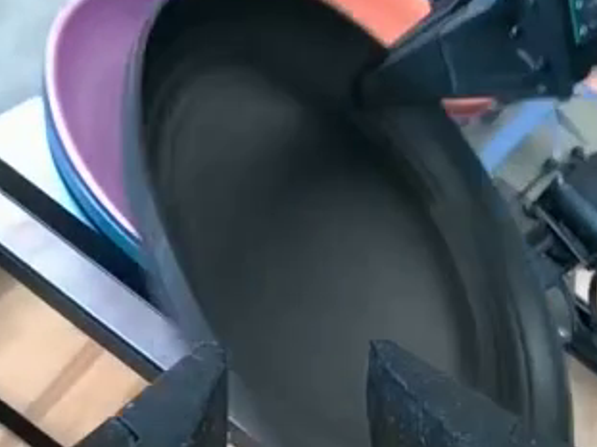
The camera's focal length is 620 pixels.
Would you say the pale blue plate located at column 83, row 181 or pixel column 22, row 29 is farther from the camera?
pixel column 22, row 29
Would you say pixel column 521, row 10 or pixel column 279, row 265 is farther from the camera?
pixel column 521, row 10
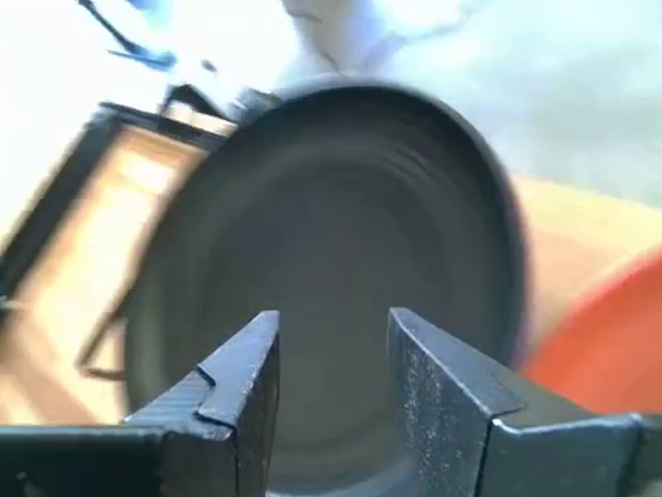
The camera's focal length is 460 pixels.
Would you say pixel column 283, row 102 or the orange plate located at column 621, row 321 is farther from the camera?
pixel column 283, row 102
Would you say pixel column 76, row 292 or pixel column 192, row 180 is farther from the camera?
pixel column 76, row 292
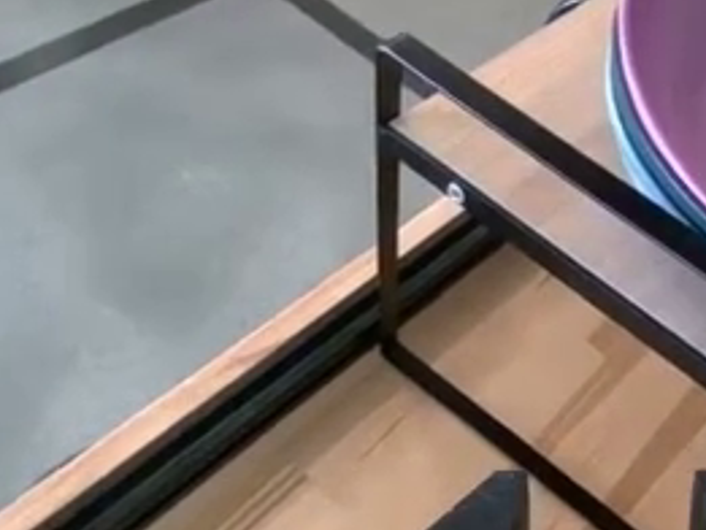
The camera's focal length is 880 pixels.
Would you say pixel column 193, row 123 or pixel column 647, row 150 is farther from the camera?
pixel column 193, row 123
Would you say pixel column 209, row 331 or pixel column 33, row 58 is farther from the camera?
pixel column 33, row 58
